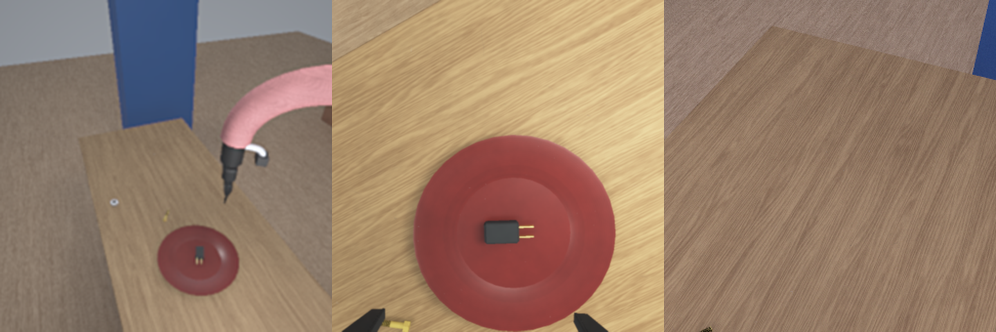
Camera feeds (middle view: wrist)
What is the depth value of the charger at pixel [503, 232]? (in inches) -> roughly 14.2 inches
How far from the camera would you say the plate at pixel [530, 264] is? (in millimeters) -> roughly 382 millimeters
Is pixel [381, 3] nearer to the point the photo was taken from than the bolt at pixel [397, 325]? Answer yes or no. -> no
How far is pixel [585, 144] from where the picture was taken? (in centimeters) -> roughly 37.1 centimeters
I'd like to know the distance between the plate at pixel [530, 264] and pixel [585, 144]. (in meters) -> roughly 0.171 meters
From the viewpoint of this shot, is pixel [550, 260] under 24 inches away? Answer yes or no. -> yes
